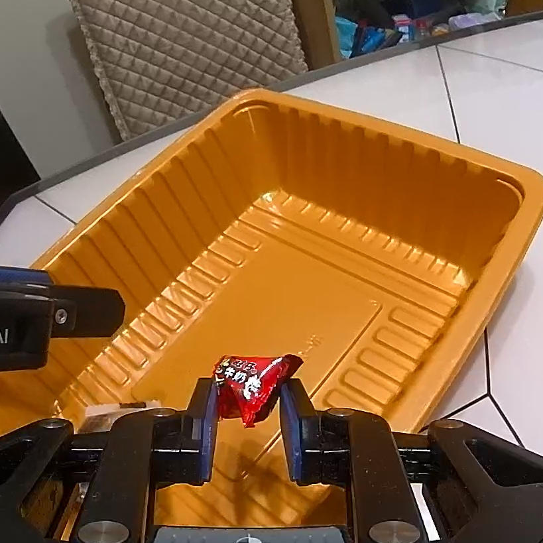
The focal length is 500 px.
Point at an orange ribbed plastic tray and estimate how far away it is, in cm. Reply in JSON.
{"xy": [382, 124], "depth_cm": 27.2}
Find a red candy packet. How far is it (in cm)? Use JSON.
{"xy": [254, 386], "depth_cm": 13.8}
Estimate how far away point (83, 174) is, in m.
0.447
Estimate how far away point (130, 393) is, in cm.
27.5
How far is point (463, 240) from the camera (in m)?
0.264
